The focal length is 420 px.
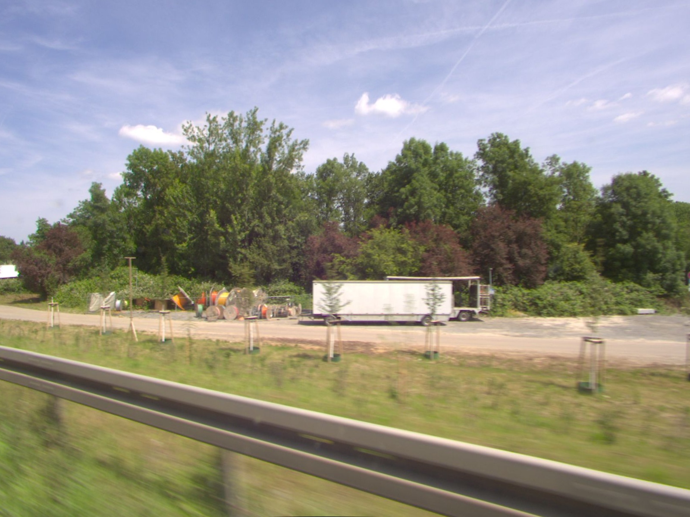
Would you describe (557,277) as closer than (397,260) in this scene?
No

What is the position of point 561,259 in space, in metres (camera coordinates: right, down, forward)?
(20.99, 0.10, 42.58)

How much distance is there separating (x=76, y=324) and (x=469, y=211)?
46.7 m

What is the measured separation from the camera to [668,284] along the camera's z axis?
41.1 metres

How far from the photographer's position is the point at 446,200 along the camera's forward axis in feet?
156

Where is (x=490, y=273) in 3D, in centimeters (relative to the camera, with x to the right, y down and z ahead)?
(1301, 135, 3873)

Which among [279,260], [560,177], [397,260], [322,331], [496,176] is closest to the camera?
[322,331]

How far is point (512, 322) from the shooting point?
35.0m

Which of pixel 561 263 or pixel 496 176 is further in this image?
pixel 496 176

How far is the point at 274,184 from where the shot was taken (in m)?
44.9

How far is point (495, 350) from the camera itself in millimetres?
23862

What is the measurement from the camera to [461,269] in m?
38.4

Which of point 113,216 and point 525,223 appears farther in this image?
point 113,216

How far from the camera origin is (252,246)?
43.3m

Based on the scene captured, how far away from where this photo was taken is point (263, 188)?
45045 mm

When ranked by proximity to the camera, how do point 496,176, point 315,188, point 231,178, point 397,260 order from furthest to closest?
point 315,188 > point 496,176 > point 231,178 > point 397,260

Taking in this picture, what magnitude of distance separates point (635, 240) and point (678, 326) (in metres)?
11.5

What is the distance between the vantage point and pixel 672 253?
44424 millimetres

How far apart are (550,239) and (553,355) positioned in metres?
22.0

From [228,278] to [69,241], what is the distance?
881 inches

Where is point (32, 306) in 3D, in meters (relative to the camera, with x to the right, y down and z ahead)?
(-33.61, 4.93, 43.58)

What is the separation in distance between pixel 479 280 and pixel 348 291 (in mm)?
11273

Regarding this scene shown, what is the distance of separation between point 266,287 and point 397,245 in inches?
550
